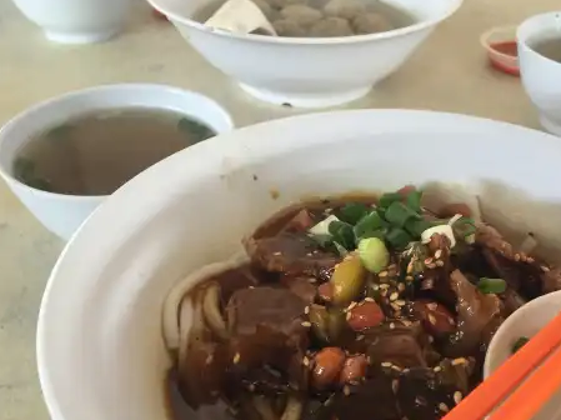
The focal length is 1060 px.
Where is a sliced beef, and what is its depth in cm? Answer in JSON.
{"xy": [517, 266], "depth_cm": 38.7}
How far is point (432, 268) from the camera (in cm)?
36.8
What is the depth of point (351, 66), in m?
0.467
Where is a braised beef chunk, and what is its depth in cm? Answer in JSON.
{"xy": [290, 255], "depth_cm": 38.2}
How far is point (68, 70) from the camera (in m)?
0.551
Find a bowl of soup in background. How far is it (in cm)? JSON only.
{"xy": [96, 144], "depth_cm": 43.9}
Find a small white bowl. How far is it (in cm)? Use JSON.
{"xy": [76, 106], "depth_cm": 44.4}
